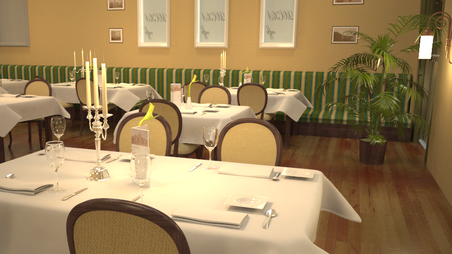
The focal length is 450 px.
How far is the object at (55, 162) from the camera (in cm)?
203.5
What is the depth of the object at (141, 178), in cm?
180.2
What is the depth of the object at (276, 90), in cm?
728.0
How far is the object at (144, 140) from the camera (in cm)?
230.9
